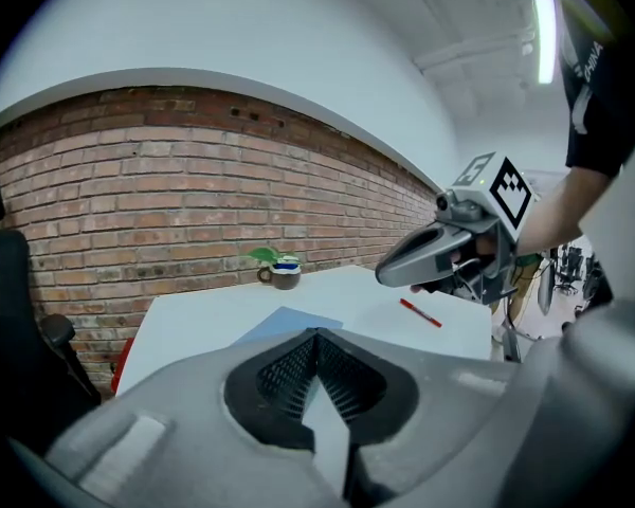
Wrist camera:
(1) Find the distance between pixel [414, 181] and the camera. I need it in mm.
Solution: 1299
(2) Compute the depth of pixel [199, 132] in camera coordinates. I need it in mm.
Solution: 402
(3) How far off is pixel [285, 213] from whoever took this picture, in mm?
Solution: 658
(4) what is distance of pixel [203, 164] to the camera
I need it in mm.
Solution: 443
